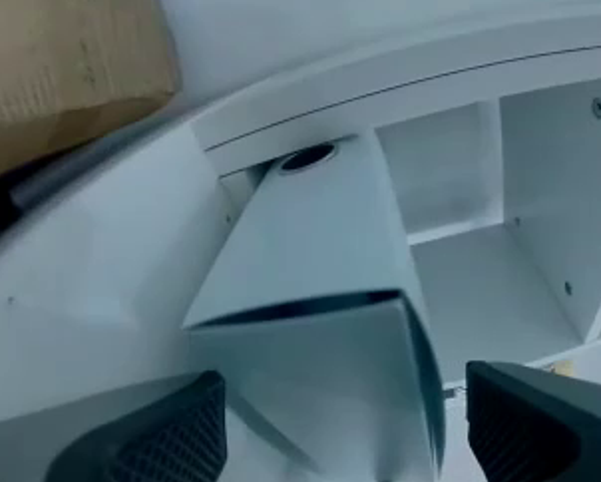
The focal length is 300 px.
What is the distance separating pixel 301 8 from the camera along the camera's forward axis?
0.877 feet

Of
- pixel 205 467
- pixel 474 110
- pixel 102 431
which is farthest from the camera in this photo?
pixel 474 110

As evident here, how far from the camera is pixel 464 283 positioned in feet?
1.12

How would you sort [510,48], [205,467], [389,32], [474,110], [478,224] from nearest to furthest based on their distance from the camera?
1. [205,467]
2. [510,48]
3. [389,32]
4. [474,110]
5. [478,224]

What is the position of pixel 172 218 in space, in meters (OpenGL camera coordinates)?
(-0.052, 0.009, -0.118)

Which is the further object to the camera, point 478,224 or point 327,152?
point 478,224

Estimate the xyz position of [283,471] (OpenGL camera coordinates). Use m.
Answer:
(-0.012, -0.119, -0.137)

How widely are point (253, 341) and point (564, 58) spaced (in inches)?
6.69

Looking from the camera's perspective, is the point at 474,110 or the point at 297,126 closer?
the point at 297,126

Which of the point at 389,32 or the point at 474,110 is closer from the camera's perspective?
the point at 389,32

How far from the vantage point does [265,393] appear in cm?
9.1

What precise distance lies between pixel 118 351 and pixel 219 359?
0.03 metres

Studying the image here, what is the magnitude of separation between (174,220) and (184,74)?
278mm

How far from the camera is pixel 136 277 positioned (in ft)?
0.31

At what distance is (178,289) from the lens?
0.370ft

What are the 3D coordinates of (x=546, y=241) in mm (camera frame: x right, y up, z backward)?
(270, -4, -266)

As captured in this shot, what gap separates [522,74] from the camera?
10.1 cm

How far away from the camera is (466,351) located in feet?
0.91

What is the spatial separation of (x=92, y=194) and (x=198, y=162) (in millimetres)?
62

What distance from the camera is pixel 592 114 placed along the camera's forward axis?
0.14 meters

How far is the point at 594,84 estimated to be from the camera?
5.11 inches

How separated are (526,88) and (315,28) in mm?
249

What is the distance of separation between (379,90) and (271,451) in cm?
17.7
